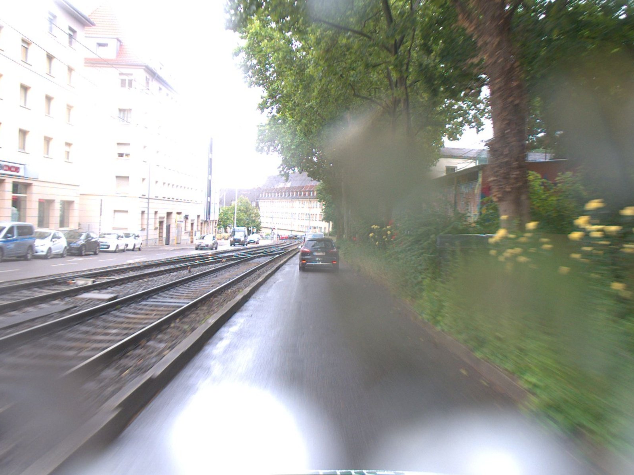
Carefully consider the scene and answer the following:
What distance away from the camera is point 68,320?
12174 mm

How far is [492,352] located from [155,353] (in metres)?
4.88

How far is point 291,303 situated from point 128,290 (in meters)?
5.02

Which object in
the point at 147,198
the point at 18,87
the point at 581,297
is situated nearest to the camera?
the point at 581,297

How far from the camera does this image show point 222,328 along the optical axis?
35.7 ft

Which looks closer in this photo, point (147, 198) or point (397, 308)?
point (397, 308)

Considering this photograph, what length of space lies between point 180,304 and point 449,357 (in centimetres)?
826

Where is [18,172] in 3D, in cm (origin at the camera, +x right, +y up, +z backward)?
(-1905, 397, -4093)

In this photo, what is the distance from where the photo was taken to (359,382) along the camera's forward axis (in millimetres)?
7674

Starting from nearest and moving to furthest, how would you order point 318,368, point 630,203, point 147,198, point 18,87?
1. point 318,368
2. point 630,203
3. point 18,87
4. point 147,198

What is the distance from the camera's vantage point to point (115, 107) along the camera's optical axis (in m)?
57.9

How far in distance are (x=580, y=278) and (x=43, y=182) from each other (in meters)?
43.2

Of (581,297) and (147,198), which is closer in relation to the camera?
(581,297)

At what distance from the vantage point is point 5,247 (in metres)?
29.3

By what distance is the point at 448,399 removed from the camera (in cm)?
697

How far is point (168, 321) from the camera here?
41.9 feet

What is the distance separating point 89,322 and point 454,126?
2371 centimetres

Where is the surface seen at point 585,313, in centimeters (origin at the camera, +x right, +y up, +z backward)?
(352, -95, -837)

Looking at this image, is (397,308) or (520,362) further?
(397,308)

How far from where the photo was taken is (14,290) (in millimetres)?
15497

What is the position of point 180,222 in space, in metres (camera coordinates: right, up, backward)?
(-16.42, 1.68, -76.88)

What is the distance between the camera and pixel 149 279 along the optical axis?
2184cm

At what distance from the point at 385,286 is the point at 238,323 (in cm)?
706
